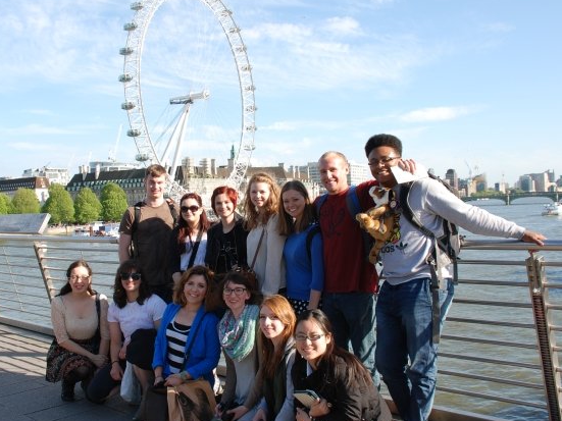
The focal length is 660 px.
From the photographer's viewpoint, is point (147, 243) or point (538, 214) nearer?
point (147, 243)

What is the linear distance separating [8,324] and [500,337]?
25.9 ft

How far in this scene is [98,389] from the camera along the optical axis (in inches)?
168

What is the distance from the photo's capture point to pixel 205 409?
3686 mm

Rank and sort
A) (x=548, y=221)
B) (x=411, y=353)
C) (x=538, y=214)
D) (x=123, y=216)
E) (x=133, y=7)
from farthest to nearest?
(x=538, y=214) > (x=548, y=221) > (x=133, y=7) > (x=123, y=216) > (x=411, y=353)

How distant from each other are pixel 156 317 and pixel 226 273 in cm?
83

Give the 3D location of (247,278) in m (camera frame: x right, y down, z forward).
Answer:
(-0.19, 0.38, 3.73)

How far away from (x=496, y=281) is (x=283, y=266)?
114cm

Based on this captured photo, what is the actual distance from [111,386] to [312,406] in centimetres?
178

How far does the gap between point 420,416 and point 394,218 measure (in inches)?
37.6

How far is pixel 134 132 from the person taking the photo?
113 ft

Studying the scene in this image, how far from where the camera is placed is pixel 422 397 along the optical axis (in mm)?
3247

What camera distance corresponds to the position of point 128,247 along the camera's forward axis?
15.2 feet

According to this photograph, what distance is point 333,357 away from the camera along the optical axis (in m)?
3.09

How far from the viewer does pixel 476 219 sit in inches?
119

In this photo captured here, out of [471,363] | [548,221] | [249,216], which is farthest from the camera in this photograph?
[548,221]

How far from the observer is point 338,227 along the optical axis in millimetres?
3524

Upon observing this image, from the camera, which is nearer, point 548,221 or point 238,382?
point 238,382

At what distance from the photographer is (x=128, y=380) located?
416cm

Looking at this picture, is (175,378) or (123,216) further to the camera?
(123,216)

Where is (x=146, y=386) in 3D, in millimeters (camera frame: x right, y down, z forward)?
(-842, 1102, 4126)

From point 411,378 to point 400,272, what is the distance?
0.52 m

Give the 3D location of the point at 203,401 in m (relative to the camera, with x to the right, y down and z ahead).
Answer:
(-0.43, 1.06, 3.70)
